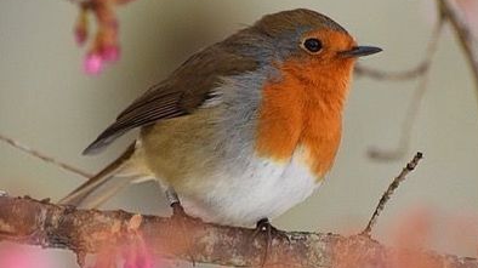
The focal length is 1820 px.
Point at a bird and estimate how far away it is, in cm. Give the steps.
Location: (238, 123)
Endpoints: (63, 203), (379, 47)
Apparent size = sqrt((379 - 63)**2 + (203 - 47)**2) = 352 px
Real size ~ 13.0 cm
Distance = focal length * real size / apparent size = 1820 * 13.0 / 352 = 67.2 cm
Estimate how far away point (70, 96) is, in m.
0.885
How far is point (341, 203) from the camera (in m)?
0.891
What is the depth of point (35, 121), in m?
0.890
